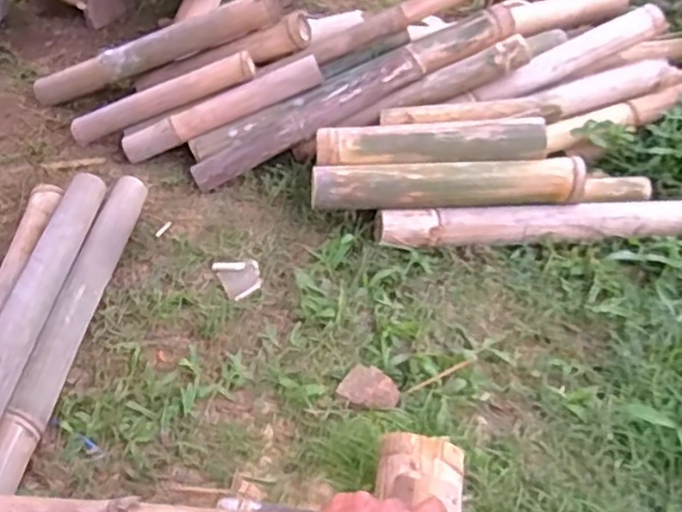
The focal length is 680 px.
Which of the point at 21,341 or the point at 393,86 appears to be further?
the point at 393,86

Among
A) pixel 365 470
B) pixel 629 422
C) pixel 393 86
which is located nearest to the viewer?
pixel 365 470

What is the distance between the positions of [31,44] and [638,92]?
1372 mm

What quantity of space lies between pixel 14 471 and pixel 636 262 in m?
0.977

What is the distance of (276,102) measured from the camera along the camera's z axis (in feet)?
4.196

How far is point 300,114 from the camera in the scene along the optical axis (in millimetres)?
1242

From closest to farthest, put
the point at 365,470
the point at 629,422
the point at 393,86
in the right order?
1. the point at 365,470
2. the point at 629,422
3. the point at 393,86

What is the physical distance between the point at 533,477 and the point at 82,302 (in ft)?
2.195

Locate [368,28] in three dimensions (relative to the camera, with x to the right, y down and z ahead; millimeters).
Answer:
(44, -433, 1295)

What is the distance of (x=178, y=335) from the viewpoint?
3.482 ft

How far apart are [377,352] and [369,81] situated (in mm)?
497

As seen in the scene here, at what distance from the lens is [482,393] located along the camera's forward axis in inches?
39.58

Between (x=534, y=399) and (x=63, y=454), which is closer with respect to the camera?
(x=63, y=454)

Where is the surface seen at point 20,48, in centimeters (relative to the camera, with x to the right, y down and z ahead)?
(-81.8, -52.8, 159.4)

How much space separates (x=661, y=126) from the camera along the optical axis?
130.0cm

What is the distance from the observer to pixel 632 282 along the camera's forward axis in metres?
1.161

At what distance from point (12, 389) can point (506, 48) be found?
99.7cm

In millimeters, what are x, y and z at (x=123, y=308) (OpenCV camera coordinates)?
(-358, 85, 1074)

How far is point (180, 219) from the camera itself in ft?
3.989

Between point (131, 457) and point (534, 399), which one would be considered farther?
point (534, 399)

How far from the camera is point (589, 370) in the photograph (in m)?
1.063

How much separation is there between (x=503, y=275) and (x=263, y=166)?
1.523 feet

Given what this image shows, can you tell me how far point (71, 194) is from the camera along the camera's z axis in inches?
44.67
